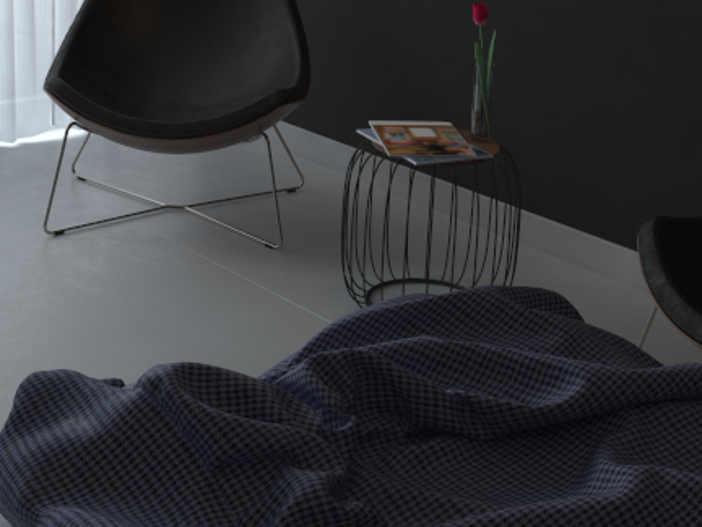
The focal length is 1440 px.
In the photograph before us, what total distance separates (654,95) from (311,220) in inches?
43.9

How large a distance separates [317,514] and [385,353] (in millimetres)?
395

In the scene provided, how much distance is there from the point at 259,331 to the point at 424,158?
1.93ft

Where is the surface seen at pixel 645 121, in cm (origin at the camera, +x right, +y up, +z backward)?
(78, 38, -387)

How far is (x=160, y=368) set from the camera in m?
1.81

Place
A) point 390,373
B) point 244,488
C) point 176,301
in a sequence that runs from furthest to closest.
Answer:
1. point 176,301
2. point 390,373
3. point 244,488

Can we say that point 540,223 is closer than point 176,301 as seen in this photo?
No

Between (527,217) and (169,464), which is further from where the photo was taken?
(527,217)

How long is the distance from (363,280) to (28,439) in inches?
73.8

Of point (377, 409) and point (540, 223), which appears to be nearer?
point (377, 409)

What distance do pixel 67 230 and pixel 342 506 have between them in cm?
263

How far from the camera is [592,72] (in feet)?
13.0

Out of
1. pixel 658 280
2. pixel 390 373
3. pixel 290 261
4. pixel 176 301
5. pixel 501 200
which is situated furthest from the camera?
pixel 501 200

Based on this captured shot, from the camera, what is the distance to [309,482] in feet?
5.52

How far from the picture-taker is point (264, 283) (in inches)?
153

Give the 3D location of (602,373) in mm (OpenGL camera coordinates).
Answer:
(326, -139, -1944)

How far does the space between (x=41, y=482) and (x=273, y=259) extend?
232cm

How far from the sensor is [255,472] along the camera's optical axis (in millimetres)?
1745

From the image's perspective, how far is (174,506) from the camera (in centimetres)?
172

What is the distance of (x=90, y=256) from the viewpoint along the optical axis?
13.1 feet

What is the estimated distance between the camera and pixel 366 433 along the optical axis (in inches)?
75.5

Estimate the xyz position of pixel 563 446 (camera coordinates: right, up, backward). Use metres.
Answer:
(0.27, -0.23, -1.93)

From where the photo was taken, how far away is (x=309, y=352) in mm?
2093
